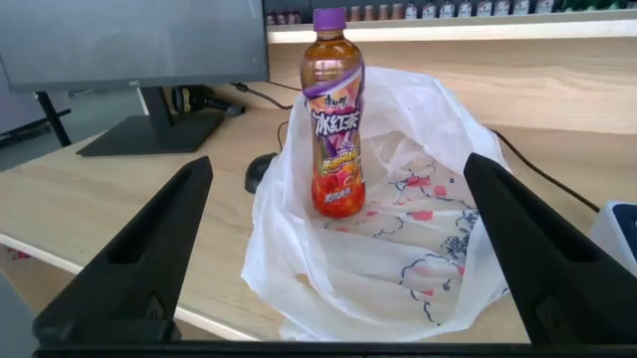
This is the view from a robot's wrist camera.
Q: Between the point at <126, 294> and the point at <340, 189>, how much farther out is the latter? Say it as you would aloud.
A: twelve inches
Q: I'm trying to figure out if the point at <312, 165> or the point at <594, 332> is closer to the camera. Which?
A: the point at <594, 332>
Q: Of the two, the point at <414, 59> and the point at <233, 206>, which one is farther back?
A: the point at <414, 59>
Q: How far does the camera sit from the point at <588, 278>? Say it as you would aloud.
A: three inches
